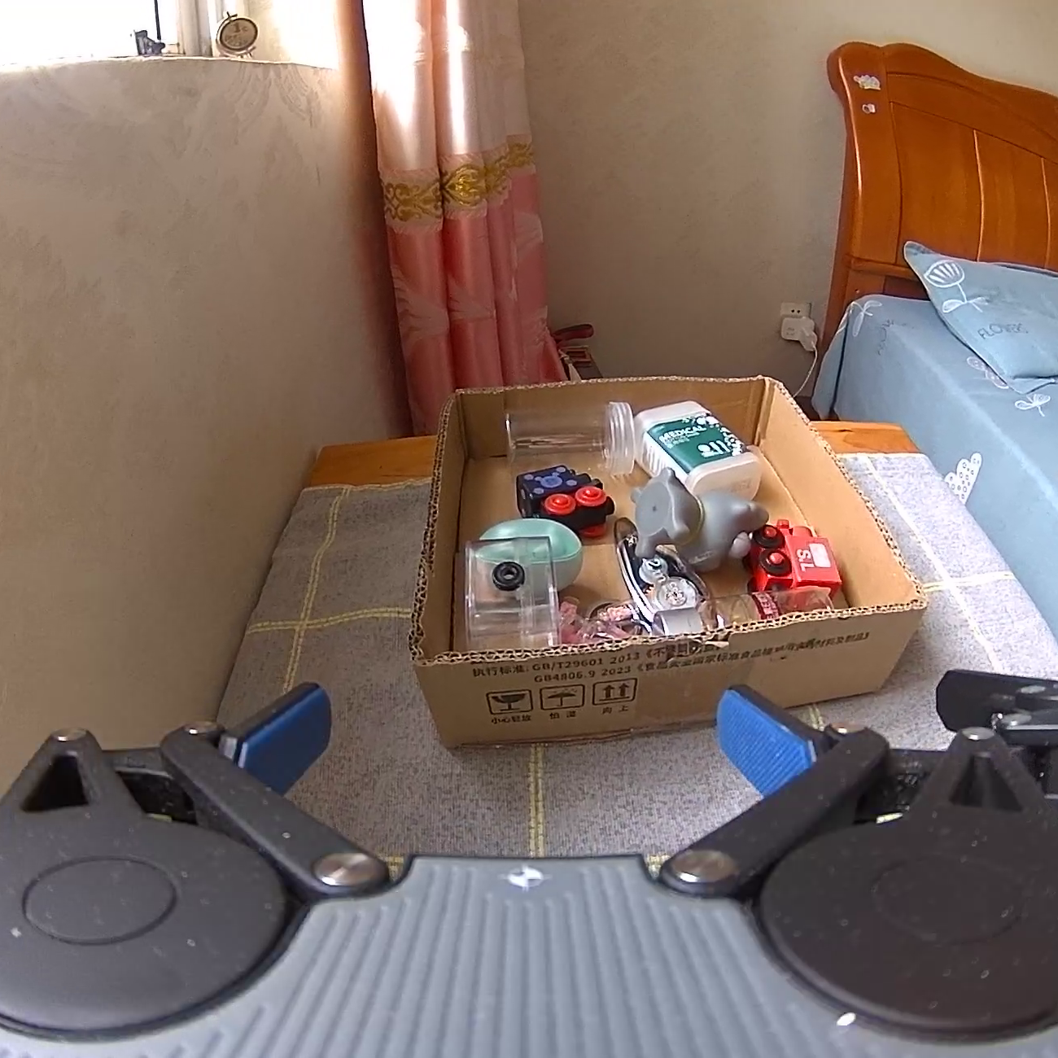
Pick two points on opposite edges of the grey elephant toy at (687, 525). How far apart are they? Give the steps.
True span ~ 7.1 cm
Endpoints: (634, 505), (749, 548)
Span in pixels = sqrt((749 - 634)**2 + (548 - 505)**2) = 123 px
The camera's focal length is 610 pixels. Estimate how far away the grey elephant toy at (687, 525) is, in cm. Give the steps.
Depth = focal length * true span / span in pixels = 610 * 7.1 / 123 = 35.2 cm
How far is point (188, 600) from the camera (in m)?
0.312
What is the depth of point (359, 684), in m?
0.331
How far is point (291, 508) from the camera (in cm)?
47.4
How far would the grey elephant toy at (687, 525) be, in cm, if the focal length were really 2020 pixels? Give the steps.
Depth = focal length * true span / span in pixels = 2020 * 7.1 / 123 = 116.6 cm
